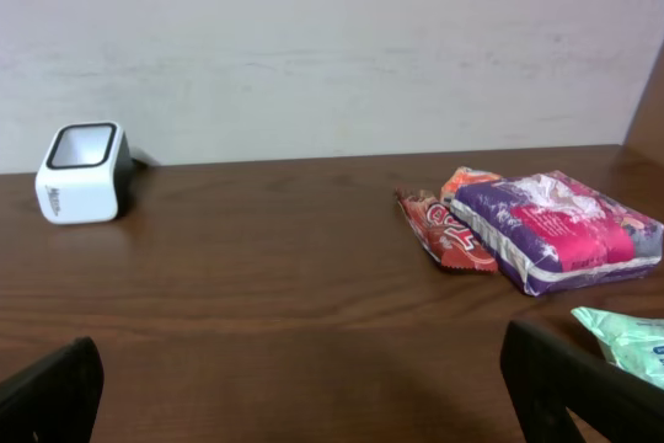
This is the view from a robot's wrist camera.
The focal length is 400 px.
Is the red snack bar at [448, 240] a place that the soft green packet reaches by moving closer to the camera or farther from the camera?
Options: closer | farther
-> farther
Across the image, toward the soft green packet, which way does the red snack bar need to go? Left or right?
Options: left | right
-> right
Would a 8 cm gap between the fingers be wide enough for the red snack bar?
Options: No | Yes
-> Yes
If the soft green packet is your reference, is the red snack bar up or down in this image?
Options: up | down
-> up
